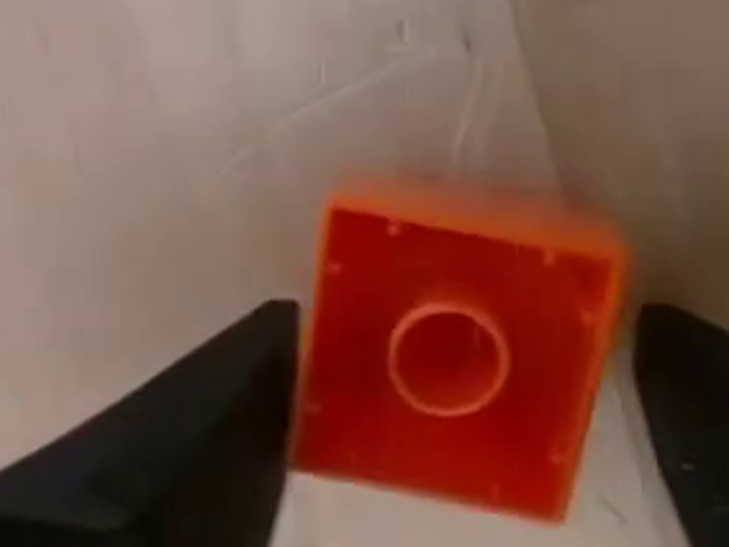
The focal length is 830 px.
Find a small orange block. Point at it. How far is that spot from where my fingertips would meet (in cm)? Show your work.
Where the fingertips would meet: pixel (479, 348), depth: about 11.0 cm
Small orange block: pixel (465, 281), depth: about 8.1 cm
Ahead = object depth - fingertip depth = 8.1 - 11.0 = -2.9 cm
Right of the fingertips: about -0.4 cm
Down from the fingertips: about -1.1 cm
Distance = sqrt(ahead^2 + right^2 + down^2) = sqrt((-2.9)^2 + (-0.4)^2 + (-1.1)^2) = 3.1 cm
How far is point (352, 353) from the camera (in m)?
0.084
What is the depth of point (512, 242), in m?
0.081
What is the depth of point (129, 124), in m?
0.106
